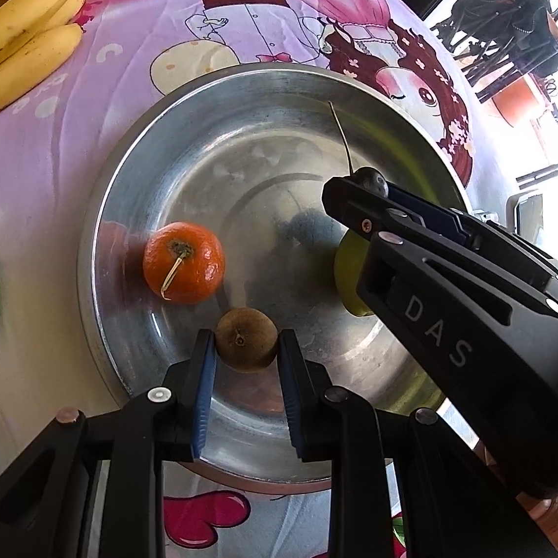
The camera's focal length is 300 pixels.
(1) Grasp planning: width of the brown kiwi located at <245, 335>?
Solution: My estimate is 24 millimetres.
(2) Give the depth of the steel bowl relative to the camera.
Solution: 167 millimetres, roughly.
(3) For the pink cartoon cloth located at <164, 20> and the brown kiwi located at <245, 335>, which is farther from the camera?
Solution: The pink cartoon cloth, by depth.
